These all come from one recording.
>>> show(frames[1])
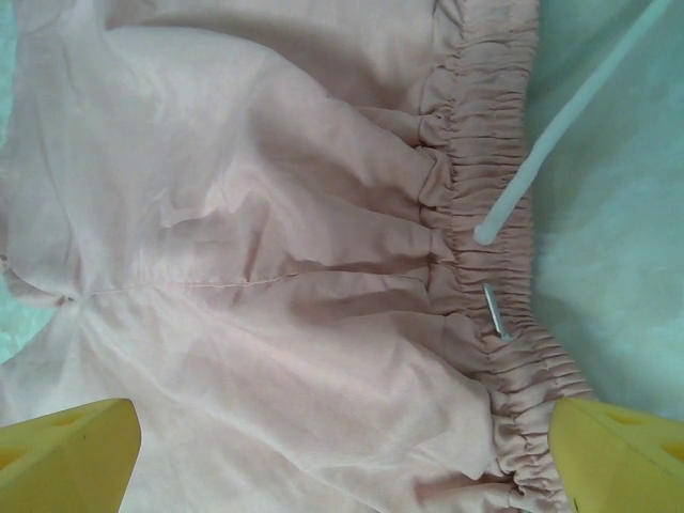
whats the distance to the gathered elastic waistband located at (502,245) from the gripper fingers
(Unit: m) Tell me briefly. It measures 0.108 meters.
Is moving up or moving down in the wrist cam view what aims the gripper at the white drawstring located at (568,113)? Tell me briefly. I'd say up.
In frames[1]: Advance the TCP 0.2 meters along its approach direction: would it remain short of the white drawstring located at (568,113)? No.
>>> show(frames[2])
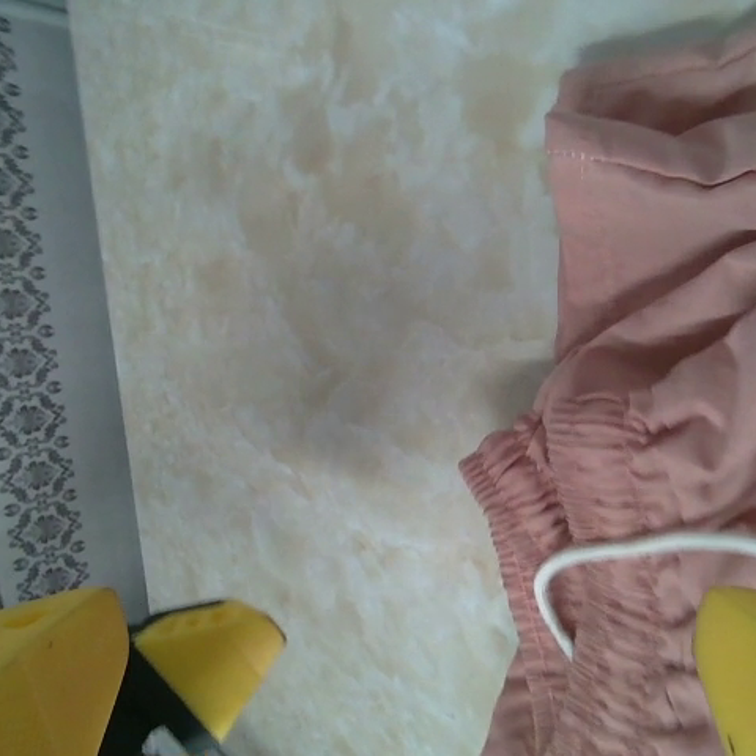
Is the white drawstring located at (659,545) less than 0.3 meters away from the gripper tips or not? Yes.
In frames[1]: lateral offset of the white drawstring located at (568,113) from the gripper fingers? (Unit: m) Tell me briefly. Estimate: 0.090 meters right.
